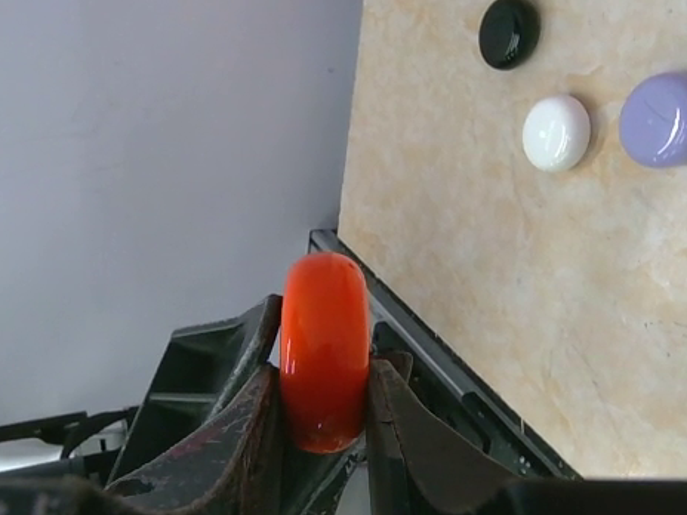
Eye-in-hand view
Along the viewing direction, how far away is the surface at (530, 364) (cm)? Approximately 43.7 cm
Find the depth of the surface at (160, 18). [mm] Approximately 613 mm
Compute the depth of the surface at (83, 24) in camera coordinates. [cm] Approximately 58.7 cm
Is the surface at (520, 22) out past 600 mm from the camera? No
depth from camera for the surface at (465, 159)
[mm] Approximately 489 mm
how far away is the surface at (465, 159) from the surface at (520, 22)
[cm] Approximately 12.0 cm
